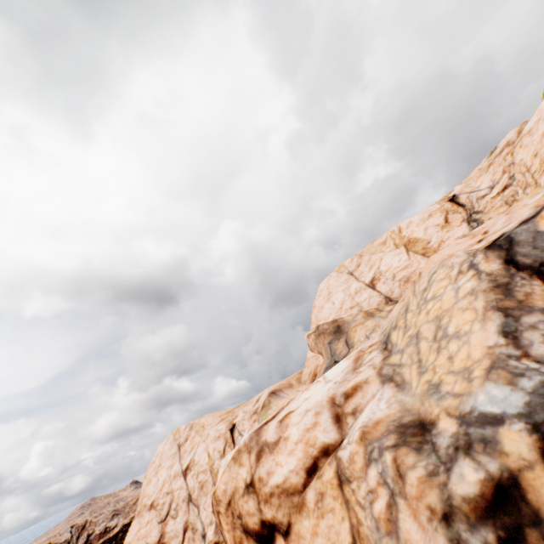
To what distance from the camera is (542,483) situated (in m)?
6.16

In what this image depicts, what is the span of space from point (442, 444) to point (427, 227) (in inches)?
1014

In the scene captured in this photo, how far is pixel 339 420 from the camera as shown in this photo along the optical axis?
481 inches

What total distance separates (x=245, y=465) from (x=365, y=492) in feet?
21.2

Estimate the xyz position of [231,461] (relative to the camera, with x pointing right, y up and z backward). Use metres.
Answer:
(-2.11, -9.89, -14.22)

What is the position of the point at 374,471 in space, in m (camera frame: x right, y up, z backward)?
(3.53, -6.87, -9.38)

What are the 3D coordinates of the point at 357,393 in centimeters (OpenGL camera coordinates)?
(388, -550, -1234)

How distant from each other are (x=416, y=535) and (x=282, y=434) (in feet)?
21.2

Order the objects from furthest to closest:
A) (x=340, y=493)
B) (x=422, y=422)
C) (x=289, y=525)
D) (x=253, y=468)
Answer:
(x=253, y=468), (x=289, y=525), (x=340, y=493), (x=422, y=422)

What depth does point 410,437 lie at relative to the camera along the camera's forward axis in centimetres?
927

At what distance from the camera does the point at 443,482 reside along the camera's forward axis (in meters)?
7.82

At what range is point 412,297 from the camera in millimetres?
13711

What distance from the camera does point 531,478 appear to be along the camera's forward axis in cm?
632

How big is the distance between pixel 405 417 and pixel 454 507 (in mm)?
2791

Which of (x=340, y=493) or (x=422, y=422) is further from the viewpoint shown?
(x=340, y=493)

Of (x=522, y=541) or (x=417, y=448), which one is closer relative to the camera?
(x=522, y=541)

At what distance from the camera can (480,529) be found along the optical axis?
6.89m

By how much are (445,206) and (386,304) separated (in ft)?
40.1

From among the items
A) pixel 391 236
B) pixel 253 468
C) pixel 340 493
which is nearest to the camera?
pixel 340 493

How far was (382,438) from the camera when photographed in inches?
378

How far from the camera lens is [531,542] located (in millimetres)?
6277

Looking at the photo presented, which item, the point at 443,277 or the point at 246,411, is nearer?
the point at 443,277

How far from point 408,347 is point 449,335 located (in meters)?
2.09
